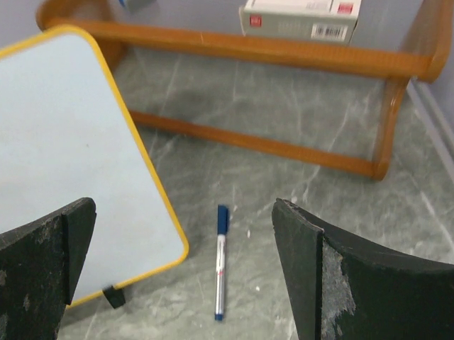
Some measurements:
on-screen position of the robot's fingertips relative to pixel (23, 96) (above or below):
below
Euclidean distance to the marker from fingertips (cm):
25.4
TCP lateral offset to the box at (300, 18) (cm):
right 11.0
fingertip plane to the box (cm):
23.1
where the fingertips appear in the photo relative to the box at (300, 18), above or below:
below
